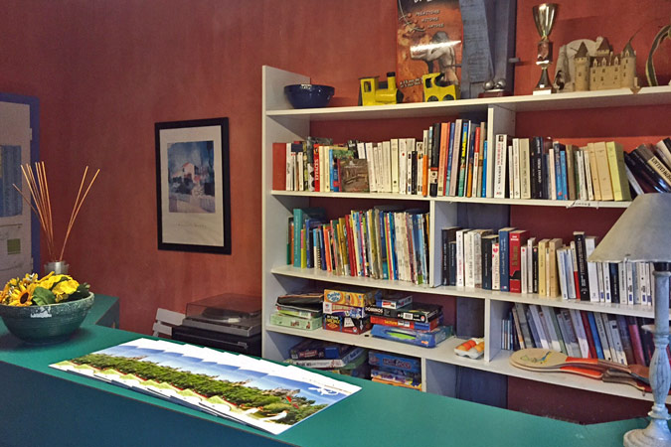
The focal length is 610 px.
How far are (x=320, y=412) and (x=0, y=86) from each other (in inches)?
137

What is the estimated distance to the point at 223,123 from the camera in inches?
151

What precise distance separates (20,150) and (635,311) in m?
3.86

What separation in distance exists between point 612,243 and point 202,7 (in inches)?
124

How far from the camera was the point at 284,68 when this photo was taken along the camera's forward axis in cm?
357

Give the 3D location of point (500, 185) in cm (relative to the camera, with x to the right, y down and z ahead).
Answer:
(70, -16, 262)

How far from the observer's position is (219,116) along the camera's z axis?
387 cm

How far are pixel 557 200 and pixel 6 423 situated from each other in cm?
226

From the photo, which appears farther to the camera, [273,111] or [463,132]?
[273,111]

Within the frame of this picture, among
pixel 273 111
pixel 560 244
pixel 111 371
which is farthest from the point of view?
pixel 273 111

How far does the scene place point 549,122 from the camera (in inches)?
110

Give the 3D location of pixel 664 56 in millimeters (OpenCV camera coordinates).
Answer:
(1353, -689, 2527)

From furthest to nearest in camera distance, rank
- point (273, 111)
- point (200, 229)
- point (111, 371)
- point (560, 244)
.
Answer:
point (200, 229) → point (273, 111) → point (560, 244) → point (111, 371)

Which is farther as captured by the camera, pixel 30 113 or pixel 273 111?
pixel 30 113

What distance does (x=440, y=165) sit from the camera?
108 inches

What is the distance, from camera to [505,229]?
107 inches

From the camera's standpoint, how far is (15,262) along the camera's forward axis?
416cm

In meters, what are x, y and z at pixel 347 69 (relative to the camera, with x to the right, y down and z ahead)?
(0.07, -0.85, 3.36)

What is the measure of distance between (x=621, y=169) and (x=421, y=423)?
4.47 feet

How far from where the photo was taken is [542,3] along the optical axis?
278 cm

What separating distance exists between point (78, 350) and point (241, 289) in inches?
61.6

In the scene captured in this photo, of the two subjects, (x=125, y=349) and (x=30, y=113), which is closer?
(x=125, y=349)

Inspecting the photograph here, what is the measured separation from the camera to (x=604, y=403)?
273 centimetres
